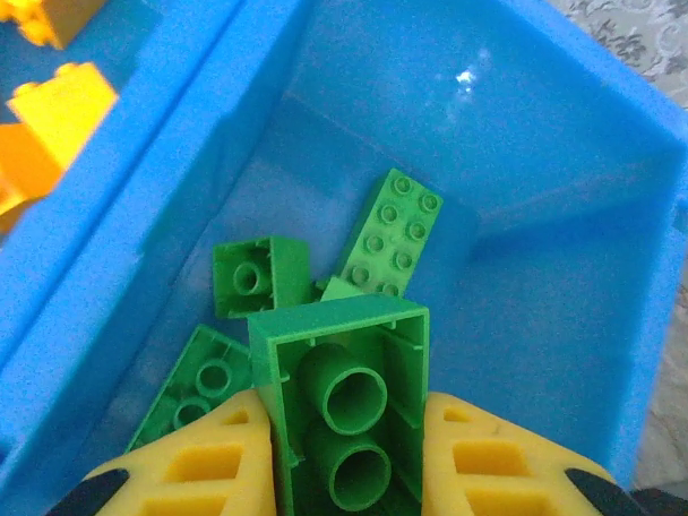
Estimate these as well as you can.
What is the distance between the camera and the green lego @ column 341, row 418? [millimeters] Tell me briefly. -> I'd say 85 millimeters.
So how far away from us is the spot at column 142, row 213 in this picture? [millimeters] Tell me briefly. -> It's roughly 91 millimeters from the lens.
Along the viewing direction, how far away is the spot at column 661, row 237? [millimeters] Tell me briefly. -> It's roughly 142 millimeters from the lens.
I'm wondering how far the spot at column 168, row 287 is from the green lego @ column 341, row 418. [millimeters] Tell me briefly. -> Around 111 millimeters, point to point.
What's the z-distance of the spot at column 168, row 287 from the camera? [millimeters] Tell me briefly. -> 171 millimeters.
In this image, is the spot at column 377, row 57 over 90 millimeters away from the camera? -> yes
Need depth of the spot at column 394, row 24 from the camera. [millimeters] Tell me briefly. -> The camera is 149 millimeters from the spot at column 394, row 24.
Estimate the real-world distance between the spot at column 142, row 213 and the spot at column 377, row 57. [millimeters] Tell me briefly. -> roughly 116 millimeters
